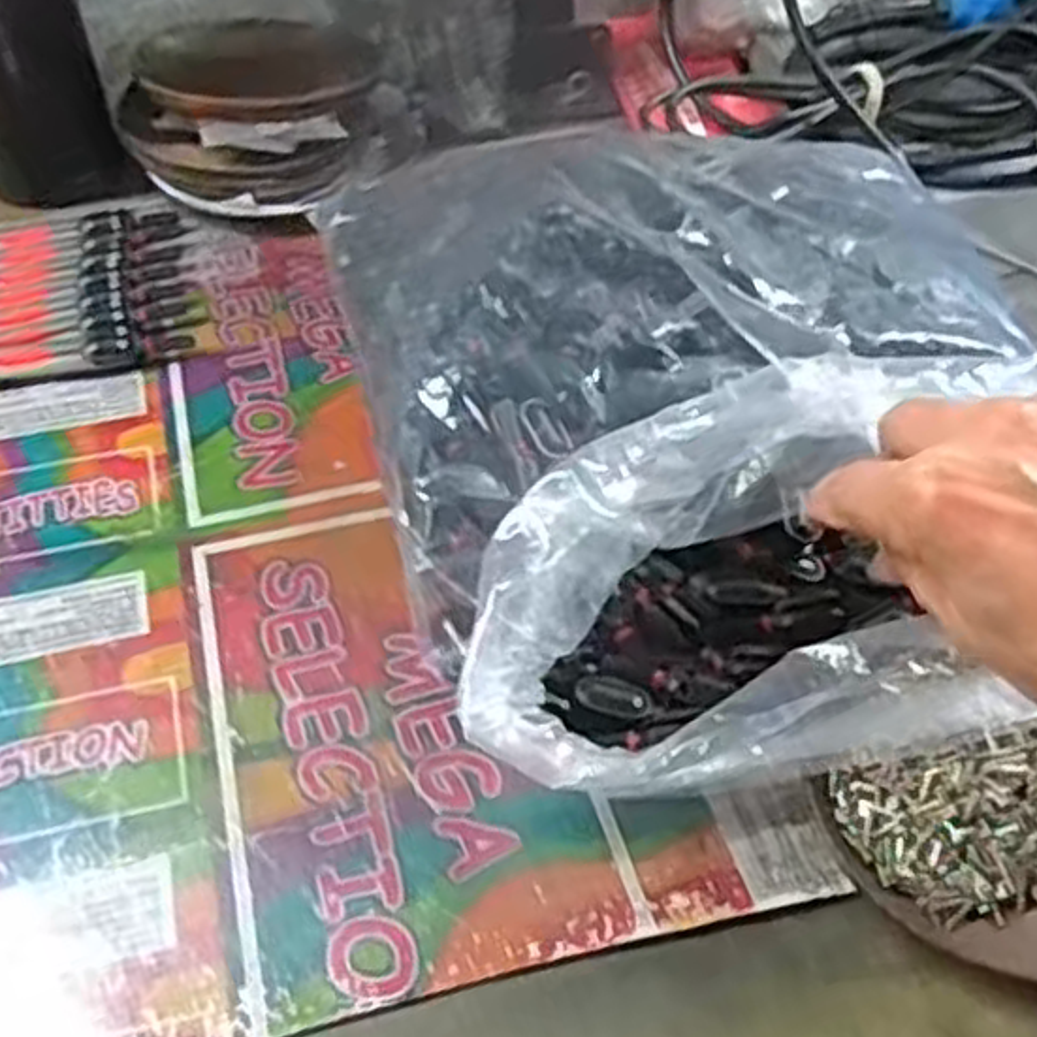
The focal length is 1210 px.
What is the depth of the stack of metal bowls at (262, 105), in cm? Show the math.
Endpoints: (114, 118), (368, 118)
Physical span: about 12.2 cm
Span in pixels = 368 - 114 = 254 px
Distance from the camera = focal length * physical span / span in pixels = 1210 * 12.2 / 254 = 58.1 cm
